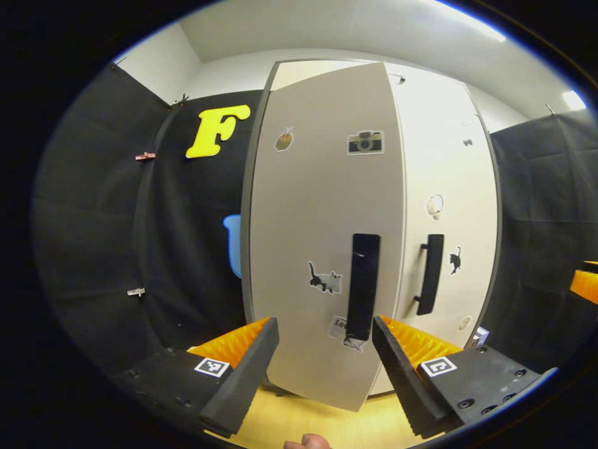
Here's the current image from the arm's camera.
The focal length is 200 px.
Prompt: From the camera, how far is the spot at pixel (185, 253)?
Response: ~77.8 cm

Prompt: is the spot at pixel (420, 340) nearer to camera compared to the spot at pixel (216, 146)
Response: Yes

Prompt: Order the spot at pixel (388, 327) and the spot at pixel (233, 289) by distance to the camera: which is closest?
Response: The spot at pixel (388, 327)

Prompt: Check which of the spot at pixel (174, 123) and the spot at pixel (284, 88) is farther from the camera.
Response: The spot at pixel (174, 123)

Prompt: Estimate the real-world distance between the spot at pixel (216, 146) and the spot at pixel (388, 327).
Response: ~93.8 cm

Prompt: what is distance between the spot at pixel (233, 289) and the spot at pixel (174, 123)
Response: ~99.3 cm

Prompt: what's the real distance the spot at pixel (420, 340) to the spot at pixel (284, 88)
Response: ~49.5 cm

